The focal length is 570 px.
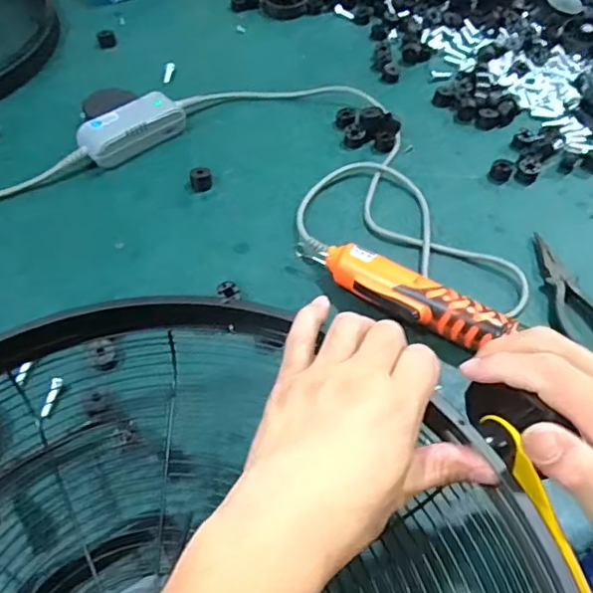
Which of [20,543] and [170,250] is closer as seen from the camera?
[20,543]

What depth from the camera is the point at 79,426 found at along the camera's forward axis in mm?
451

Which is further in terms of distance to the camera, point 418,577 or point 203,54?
point 203,54

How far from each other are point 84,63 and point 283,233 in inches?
15.98

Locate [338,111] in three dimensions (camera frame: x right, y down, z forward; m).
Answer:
(0.054, -0.235, 0.727)

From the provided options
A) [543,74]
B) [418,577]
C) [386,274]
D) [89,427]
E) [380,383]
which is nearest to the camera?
[380,383]

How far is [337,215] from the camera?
0.620 meters

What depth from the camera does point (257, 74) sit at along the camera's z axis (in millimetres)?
798

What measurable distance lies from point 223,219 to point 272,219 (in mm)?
53

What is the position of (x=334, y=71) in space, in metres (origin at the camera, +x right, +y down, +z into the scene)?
(0.053, -0.312, 0.789)

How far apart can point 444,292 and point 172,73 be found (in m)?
0.494

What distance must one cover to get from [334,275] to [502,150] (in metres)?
0.301

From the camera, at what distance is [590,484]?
0.950 ft

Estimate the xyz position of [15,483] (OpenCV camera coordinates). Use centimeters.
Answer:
(-20.4, 13.5, 41.3)

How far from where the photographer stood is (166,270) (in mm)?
567

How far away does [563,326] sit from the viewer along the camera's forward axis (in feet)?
1.755

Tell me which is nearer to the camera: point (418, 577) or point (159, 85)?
point (418, 577)

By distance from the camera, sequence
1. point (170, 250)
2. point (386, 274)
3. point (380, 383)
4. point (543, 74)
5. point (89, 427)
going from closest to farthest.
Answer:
point (380, 383)
point (89, 427)
point (386, 274)
point (170, 250)
point (543, 74)

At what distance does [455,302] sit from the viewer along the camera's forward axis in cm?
50.7

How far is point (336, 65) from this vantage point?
0.801 metres

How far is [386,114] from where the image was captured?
696mm

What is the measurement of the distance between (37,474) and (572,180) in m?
0.632

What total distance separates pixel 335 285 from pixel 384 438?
27.0cm
